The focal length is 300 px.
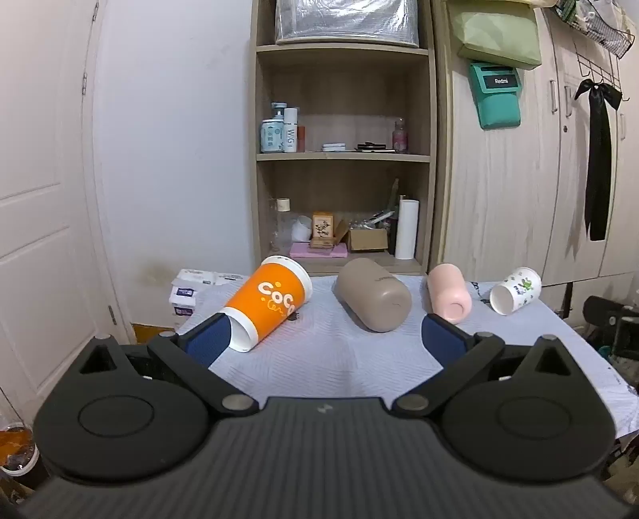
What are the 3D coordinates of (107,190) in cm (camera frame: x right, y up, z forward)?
(-98.5, 25.5, 108.9)

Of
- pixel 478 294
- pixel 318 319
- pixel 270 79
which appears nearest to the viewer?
pixel 318 319

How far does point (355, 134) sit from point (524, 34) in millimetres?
658

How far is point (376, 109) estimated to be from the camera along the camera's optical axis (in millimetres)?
953

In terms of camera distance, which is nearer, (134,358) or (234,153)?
(134,358)

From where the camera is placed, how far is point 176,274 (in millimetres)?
1224

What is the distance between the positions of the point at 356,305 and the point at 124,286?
4.388ft

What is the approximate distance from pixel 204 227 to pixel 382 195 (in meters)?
0.716

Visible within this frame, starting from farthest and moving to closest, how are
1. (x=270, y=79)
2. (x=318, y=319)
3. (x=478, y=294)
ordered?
(x=270, y=79)
(x=478, y=294)
(x=318, y=319)

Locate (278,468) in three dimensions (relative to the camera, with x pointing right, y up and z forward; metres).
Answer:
(-0.008, -0.040, 0.042)

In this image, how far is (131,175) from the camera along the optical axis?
3.532ft

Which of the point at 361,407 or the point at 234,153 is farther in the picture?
the point at 234,153

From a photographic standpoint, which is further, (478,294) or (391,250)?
(391,250)

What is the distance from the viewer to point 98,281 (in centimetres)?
108.5

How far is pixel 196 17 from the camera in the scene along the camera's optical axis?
0.875 metres

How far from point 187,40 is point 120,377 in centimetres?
131.7

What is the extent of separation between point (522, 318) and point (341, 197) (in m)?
0.763

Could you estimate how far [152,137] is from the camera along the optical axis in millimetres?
1033

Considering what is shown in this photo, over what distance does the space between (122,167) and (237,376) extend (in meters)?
1.196

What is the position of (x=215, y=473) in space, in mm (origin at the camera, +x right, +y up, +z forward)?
(-19, -41, 39)

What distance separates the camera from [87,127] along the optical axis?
3.053 feet

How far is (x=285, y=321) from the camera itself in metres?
0.422

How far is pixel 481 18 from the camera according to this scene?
477mm
